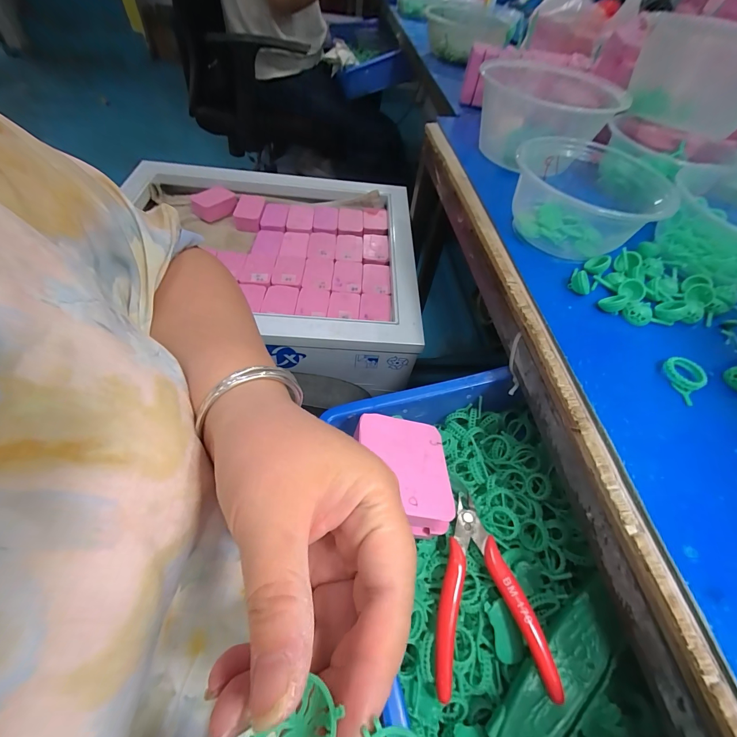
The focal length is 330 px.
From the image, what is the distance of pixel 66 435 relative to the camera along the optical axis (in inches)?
4.48

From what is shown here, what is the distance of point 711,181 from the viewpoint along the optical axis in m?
0.33

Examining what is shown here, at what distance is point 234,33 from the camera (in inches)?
33.19

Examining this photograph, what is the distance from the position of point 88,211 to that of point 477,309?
1.31 meters

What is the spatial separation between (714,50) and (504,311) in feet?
1.33

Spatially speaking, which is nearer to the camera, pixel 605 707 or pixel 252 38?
pixel 605 707

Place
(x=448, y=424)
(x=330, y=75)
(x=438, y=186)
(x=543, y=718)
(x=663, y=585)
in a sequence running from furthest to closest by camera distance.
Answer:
(x=330, y=75) → (x=438, y=186) → (x=448, y=424) → (x=543, y=718) → (x=663, y=585)

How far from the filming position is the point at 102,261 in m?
0.18

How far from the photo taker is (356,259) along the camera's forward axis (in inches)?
21.72

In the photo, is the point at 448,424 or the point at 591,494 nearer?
the point at 591,494

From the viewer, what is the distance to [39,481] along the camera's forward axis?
10.6 centimetres

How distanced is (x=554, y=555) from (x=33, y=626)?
1.024 ft

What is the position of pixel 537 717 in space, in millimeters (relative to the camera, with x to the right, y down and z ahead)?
(104, 216, 205)

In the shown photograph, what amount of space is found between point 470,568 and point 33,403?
275mm

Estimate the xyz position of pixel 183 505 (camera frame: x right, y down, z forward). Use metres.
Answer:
(-0.078, 0.058, 0.140)

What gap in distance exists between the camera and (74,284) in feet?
0.47

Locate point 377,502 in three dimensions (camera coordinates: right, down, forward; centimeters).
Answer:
(0.3, 4.9, 12.0)

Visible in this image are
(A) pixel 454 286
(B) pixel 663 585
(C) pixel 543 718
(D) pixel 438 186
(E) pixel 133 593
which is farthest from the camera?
(A) pixel 454 286

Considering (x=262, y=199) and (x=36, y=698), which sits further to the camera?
(x=262, y=199)

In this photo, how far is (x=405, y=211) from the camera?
648 millimetres

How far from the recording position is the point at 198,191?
0.60m

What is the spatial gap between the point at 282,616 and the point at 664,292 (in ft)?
1.20

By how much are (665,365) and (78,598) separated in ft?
1.13
